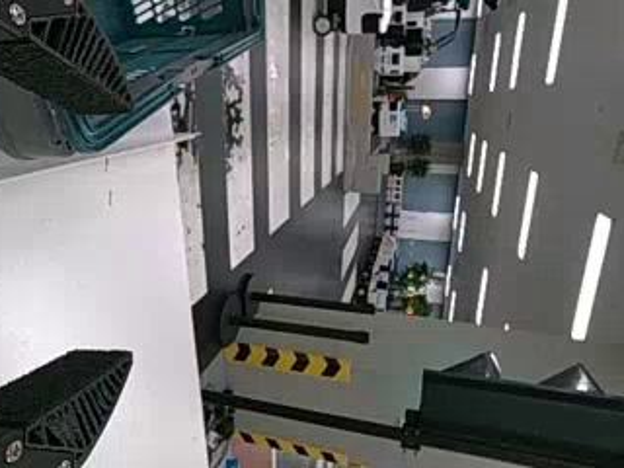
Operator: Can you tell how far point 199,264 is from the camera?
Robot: 7 feet
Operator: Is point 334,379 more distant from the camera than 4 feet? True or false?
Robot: true
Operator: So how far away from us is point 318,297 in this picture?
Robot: 18 feet
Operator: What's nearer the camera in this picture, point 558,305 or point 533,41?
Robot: point 558,305
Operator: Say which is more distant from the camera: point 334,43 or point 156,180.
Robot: point 334,43
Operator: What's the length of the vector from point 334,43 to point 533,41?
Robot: 12 feet
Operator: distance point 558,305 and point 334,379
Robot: 11 feet
